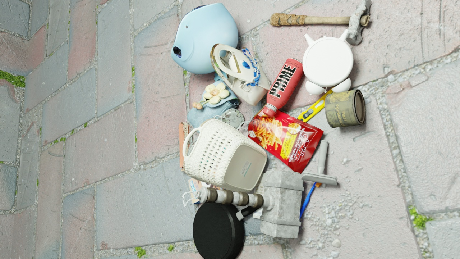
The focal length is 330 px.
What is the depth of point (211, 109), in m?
1.054
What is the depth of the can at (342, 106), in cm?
82.8
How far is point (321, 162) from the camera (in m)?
0.844
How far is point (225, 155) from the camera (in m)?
0.874
